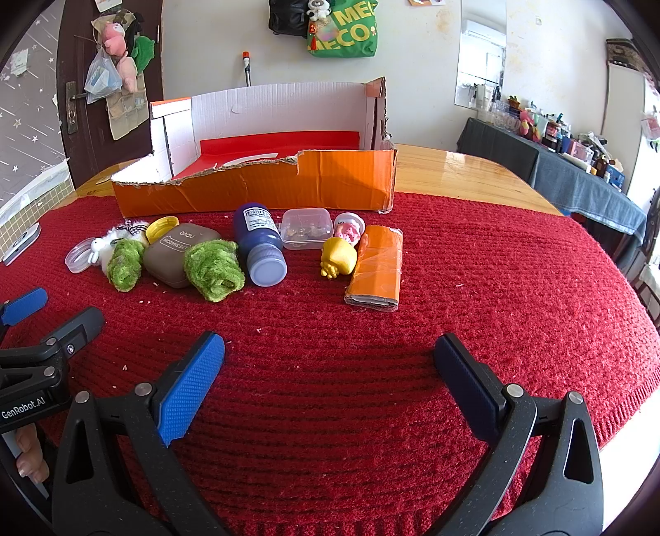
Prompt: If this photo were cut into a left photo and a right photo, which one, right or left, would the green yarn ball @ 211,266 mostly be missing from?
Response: right

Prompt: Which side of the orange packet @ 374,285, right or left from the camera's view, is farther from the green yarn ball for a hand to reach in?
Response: right

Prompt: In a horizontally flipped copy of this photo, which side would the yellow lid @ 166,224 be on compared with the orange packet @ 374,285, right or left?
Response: right

